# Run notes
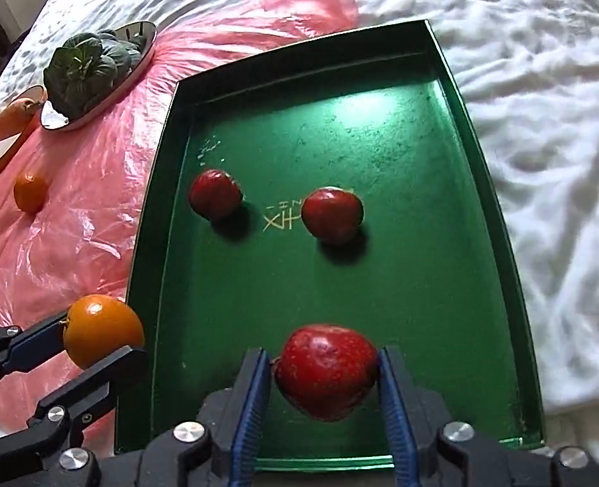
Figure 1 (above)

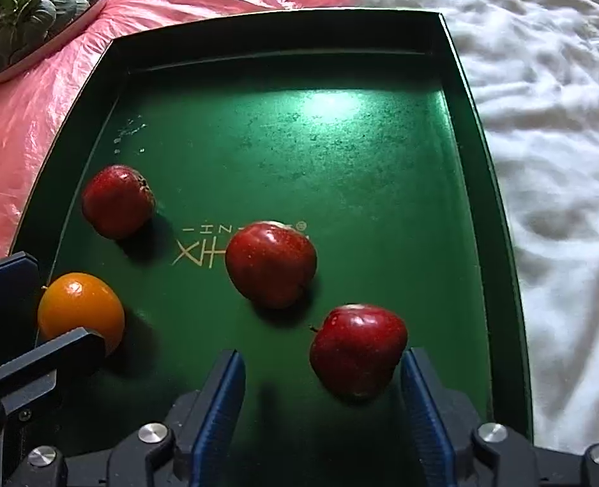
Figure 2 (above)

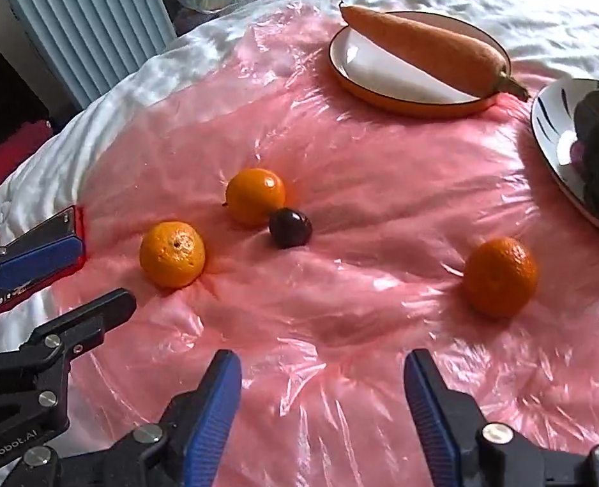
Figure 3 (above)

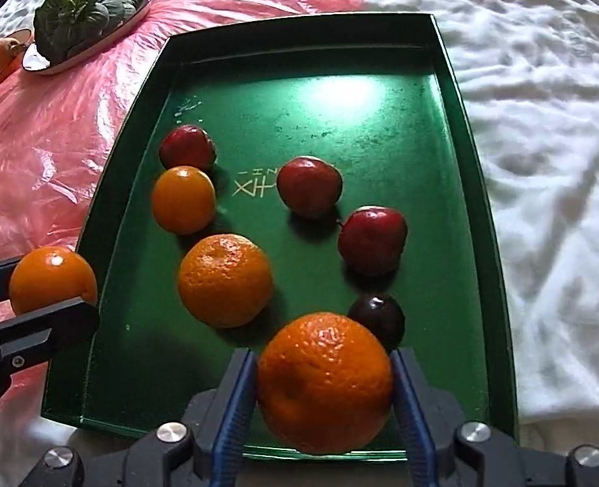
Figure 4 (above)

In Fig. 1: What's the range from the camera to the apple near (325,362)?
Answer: 103 mm
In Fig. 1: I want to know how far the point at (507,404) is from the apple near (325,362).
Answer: 122 mm
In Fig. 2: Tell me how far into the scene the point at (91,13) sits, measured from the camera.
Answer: 290 mm
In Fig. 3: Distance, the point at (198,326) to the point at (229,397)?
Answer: 123 mm
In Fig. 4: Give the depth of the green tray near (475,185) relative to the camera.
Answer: 188 mm
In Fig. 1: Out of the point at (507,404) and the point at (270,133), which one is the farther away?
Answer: the point at (270,133)
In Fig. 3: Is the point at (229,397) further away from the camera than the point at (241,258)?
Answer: no
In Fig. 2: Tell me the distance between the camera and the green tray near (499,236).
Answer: 136 mm
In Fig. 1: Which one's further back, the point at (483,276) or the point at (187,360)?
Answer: the point at (187,360)
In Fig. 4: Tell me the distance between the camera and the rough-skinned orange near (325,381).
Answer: 98 mm
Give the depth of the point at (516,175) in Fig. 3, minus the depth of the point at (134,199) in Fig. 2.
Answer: 78 mm
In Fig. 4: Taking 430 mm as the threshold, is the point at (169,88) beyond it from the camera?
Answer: no
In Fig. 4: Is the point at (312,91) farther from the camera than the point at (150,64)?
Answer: no
